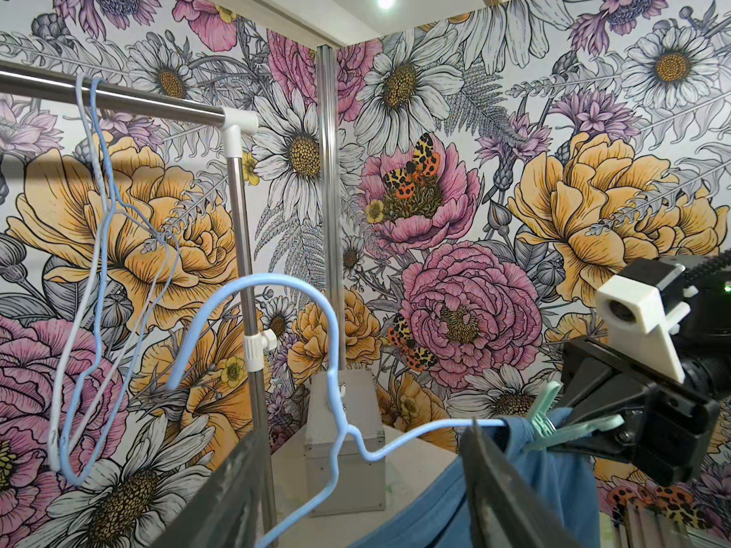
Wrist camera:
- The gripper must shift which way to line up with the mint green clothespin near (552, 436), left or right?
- Right.
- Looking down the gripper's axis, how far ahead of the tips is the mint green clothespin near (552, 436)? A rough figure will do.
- 8 centimeters.
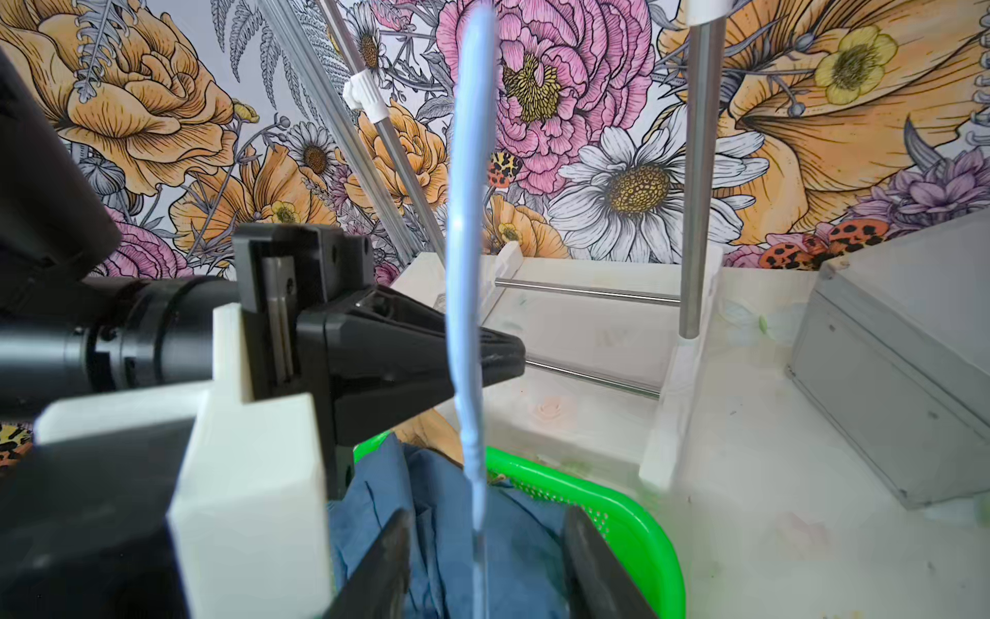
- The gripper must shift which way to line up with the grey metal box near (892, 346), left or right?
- Right.
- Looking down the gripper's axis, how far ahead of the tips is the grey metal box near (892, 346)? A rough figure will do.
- 19 centimeters.
